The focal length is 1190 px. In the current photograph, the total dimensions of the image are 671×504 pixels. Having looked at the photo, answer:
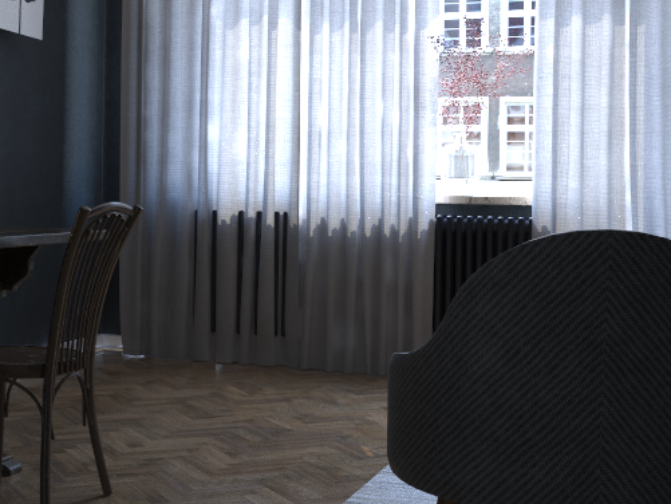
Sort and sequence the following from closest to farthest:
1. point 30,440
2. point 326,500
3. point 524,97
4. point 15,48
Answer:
point 326,500 → point 30,440 → point 15,48 → point 524,97

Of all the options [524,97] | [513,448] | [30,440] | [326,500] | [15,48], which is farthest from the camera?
[524,97]

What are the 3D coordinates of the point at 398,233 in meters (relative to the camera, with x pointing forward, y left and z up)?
(5.44, -0.28, 0.08)

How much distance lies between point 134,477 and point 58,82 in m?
2.72

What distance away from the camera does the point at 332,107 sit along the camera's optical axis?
18.1ft

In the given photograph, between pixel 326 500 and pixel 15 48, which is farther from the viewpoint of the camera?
pixel 15 48

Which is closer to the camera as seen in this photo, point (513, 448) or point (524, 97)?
point (513, 448)

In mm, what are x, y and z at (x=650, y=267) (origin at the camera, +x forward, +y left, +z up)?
(1831, -473, -22)

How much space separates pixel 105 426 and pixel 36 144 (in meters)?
1.80

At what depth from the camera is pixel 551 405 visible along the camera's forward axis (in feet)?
6.19

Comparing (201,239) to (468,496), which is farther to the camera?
(201,239)

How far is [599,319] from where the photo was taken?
1.85m

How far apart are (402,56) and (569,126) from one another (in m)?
0.81

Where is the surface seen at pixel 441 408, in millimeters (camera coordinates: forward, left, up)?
(1994, -173, -257)

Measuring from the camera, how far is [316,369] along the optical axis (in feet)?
18.6

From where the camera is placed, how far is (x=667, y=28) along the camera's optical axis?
5071 mm

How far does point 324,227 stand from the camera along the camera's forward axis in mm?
5608

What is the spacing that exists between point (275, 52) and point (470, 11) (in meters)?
0.97

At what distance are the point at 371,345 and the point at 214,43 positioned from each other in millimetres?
1649

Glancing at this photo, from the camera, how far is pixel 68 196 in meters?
5.80

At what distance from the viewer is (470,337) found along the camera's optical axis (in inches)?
76.2

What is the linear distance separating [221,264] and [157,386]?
0.87 meters

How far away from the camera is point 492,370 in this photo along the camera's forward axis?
1.92 metres
